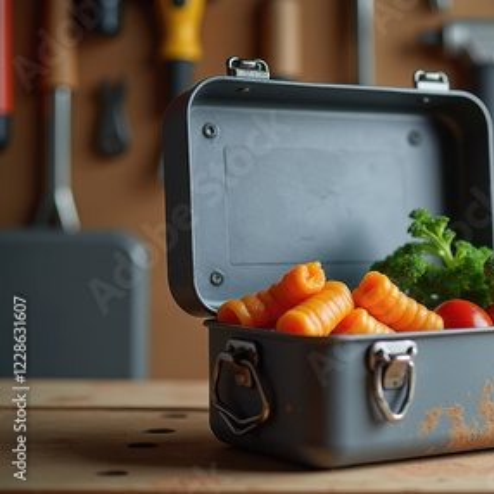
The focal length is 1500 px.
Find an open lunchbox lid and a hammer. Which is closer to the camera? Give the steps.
Open lunchbox lid: pixel (315, 178), depth ≈ 98.6 cm
Hammer: pixel (489, 75), depth ≈ 142.5 cm
Depths: 98.6 < 142.5
Closer to the camera: open lunchbox lid
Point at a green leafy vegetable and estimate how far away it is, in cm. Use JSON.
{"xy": [482, 273], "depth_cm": 93.0}
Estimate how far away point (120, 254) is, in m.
1.357
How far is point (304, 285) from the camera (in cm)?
84.4
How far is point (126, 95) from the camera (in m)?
1.430
